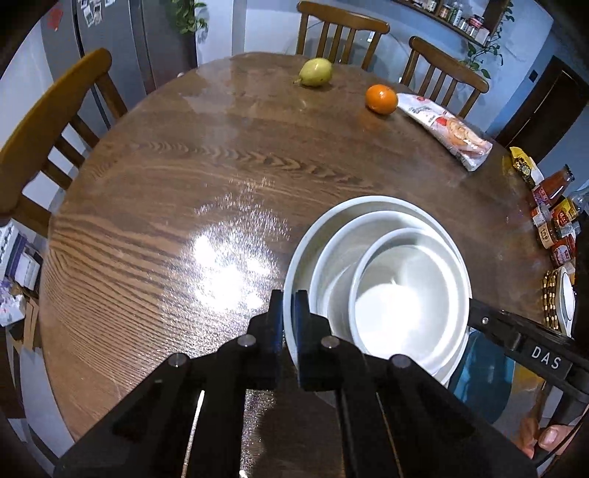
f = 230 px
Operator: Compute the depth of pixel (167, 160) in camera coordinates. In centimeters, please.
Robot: 23.5cm
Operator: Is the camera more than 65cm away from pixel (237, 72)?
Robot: no
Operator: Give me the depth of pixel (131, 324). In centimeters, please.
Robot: 15.4cm
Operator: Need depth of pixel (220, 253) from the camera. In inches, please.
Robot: 7.8in
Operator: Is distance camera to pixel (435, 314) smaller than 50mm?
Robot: no
